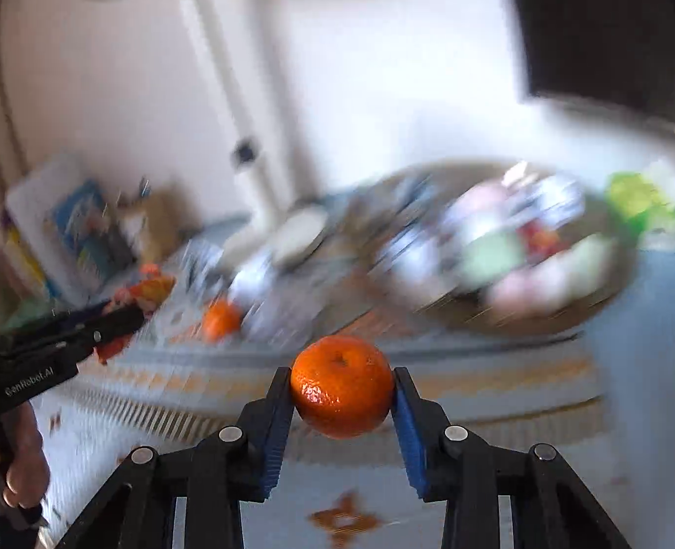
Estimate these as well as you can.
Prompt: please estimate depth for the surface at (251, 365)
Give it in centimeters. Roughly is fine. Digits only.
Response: 25

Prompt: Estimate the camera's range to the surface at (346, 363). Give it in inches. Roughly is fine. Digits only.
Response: 4

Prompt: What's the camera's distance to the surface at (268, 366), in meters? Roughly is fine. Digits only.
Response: 0.25

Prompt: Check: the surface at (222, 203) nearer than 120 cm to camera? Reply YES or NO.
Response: YES

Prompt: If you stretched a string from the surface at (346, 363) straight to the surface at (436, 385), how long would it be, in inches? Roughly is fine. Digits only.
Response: 5

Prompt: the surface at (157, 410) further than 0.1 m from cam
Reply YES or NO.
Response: YES

